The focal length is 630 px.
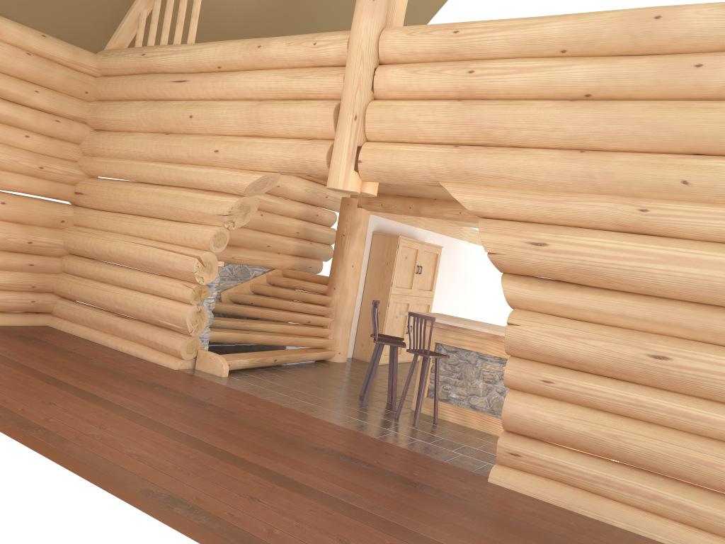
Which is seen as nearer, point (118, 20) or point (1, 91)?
point (1, 91)

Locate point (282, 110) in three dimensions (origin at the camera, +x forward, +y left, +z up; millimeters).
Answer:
(7710, 987, 1987)

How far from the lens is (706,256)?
16.7ft

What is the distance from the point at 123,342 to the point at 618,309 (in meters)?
6.72

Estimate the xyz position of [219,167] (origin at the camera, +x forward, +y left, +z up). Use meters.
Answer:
(8.39, 1.91, 1.40)

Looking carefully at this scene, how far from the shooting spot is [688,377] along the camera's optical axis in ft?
16.7

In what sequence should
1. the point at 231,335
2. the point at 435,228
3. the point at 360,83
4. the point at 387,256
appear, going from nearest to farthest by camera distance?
the point at 360,83, the point at 231,335, the point at 387,256, the point at 435,228

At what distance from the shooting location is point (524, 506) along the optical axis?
17.6 ft

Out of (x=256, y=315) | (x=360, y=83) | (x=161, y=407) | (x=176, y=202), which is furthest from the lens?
(x=256, y=315)

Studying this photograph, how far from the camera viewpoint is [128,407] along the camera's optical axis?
6.31 metres

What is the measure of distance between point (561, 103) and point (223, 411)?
15.2 feet

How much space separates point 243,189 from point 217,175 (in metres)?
0.51

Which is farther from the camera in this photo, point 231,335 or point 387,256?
point 387,256

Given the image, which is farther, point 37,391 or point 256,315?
point 256,315

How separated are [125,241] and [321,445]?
15.8 feet

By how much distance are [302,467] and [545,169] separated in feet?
11.4

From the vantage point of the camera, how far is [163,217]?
9.03 meters

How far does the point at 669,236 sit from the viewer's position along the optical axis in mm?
5391

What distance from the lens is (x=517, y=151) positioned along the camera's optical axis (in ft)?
20.0

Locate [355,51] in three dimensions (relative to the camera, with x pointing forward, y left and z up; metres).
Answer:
(7.07, 0.08, 2.48)

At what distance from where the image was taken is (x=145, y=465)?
4879mm

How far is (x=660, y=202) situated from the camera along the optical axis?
17.7 ft

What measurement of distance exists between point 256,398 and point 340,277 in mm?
3917
